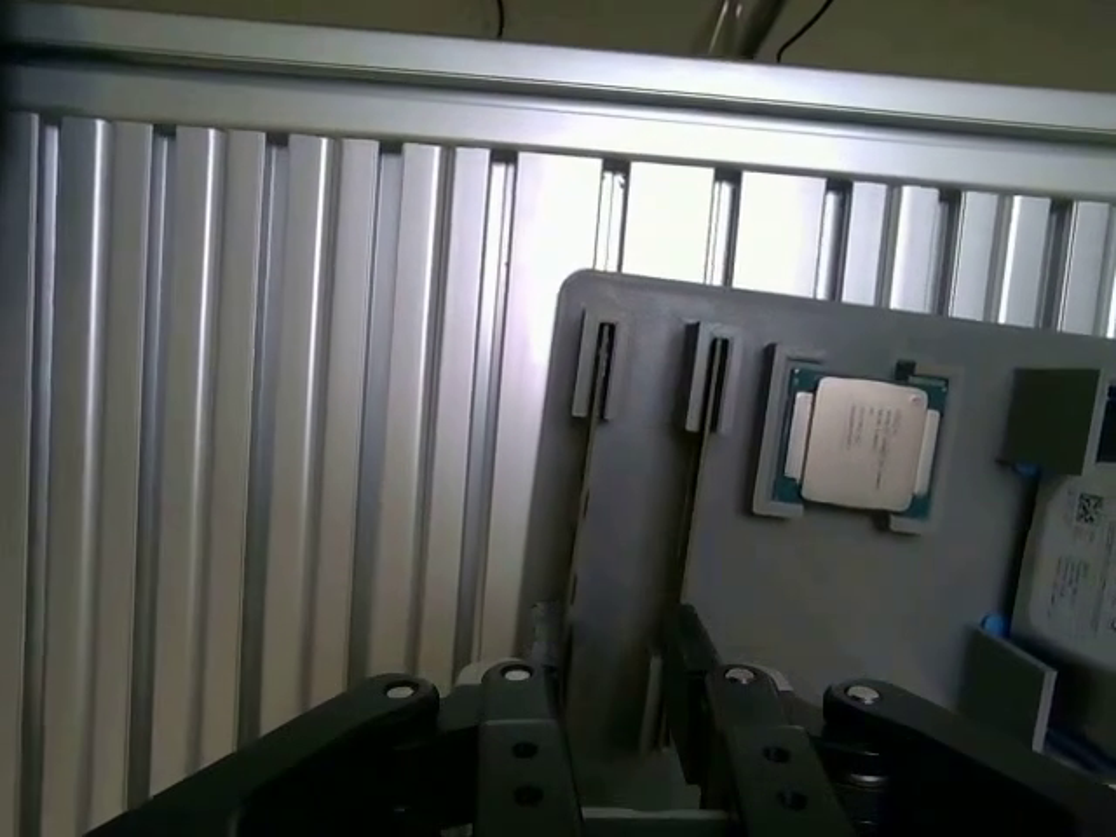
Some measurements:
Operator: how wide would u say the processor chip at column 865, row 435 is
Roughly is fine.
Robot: ~4 cm
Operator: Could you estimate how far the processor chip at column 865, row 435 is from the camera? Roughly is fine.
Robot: ~23 cm
